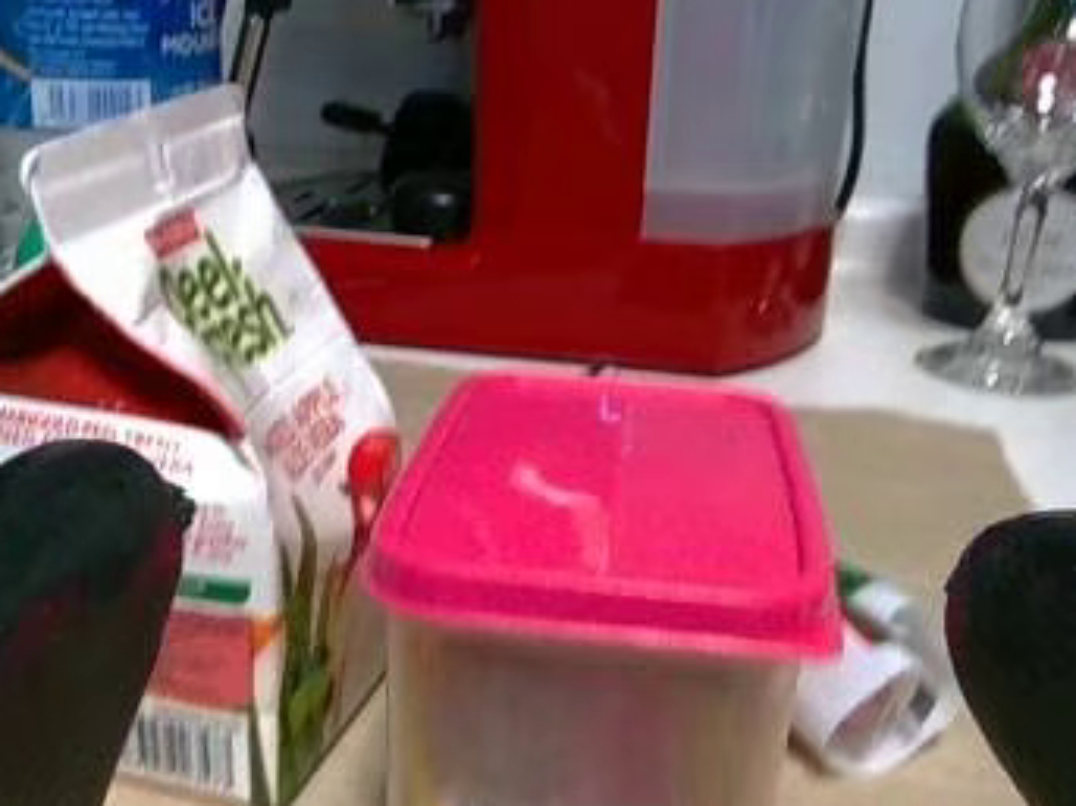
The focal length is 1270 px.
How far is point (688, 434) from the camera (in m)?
0.205
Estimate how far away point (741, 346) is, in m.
0.472
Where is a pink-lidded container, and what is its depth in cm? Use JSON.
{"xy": [600, 669], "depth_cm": 15.9}
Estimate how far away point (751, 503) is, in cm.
18.2
